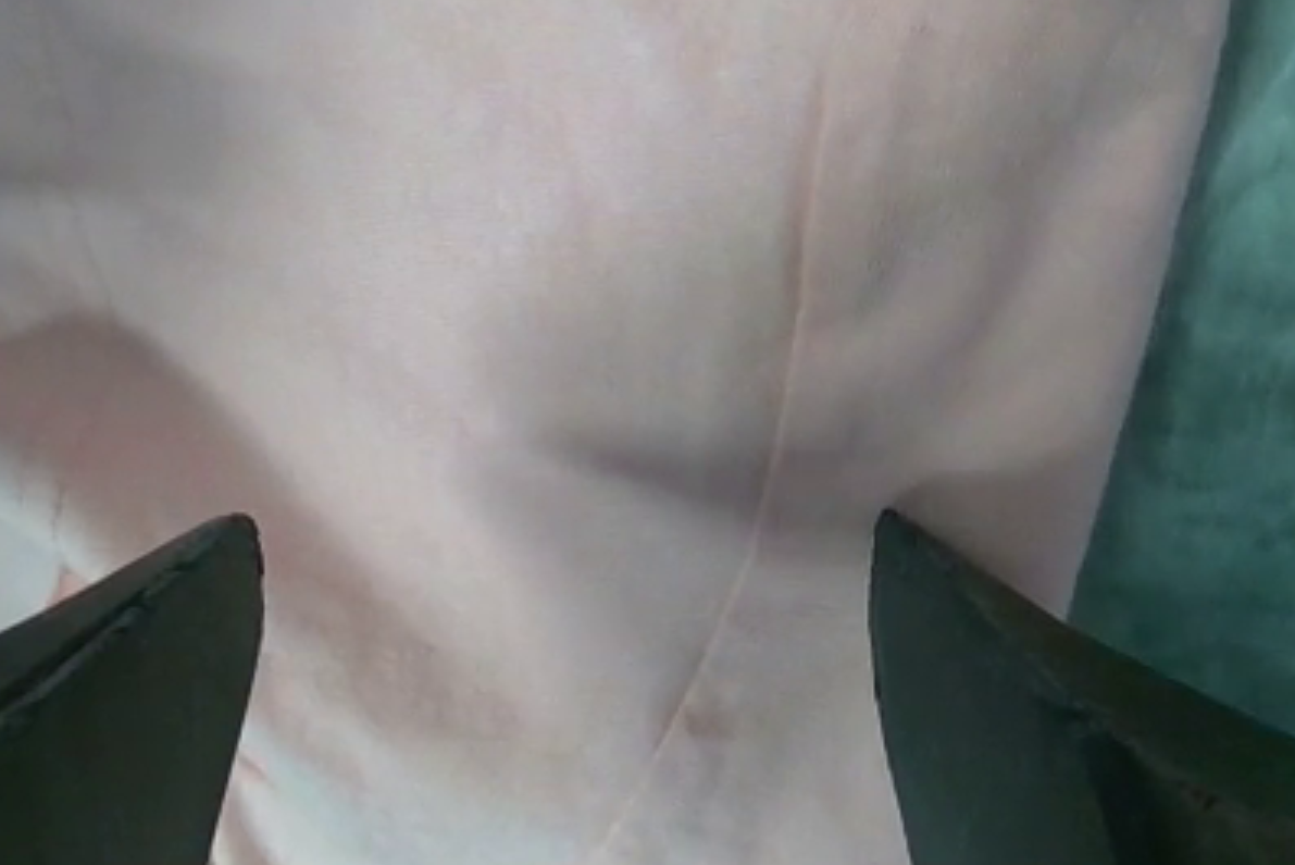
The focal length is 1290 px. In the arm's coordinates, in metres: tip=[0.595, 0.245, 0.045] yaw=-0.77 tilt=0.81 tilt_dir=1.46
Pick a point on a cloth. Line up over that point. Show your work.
Cloth: at (539, 106)
Where the gripper would land: (654, 492)
Error right in the image ≈ -0.015 m
Error up in the image ≈ 0.048 m
Image right, in the arm's axes = (cos(yaw), sin(yaw)) = (cos(-0.77), sin(-0.77)) = (0.718, -0.696)
Image up, in the arm's axes = (-sin(yaw), cos(yaw)) = (0.696, 0.718)
Move = error right * image right + error up * image up = -0.015 * (0.718, -0.696) + 0.048 * (0.696, 0.718) = (0.023, 0.045) m
Goal = tip + move = (0.595, 0.245) + (0.023, 0.045) = (0.618, 0.290) m
Distance to move = sqrt(0.023^2 + 0.045^2) = 0.051 m
Already lined up (within 0.02 m)? 0.051 >= 0.02, so no
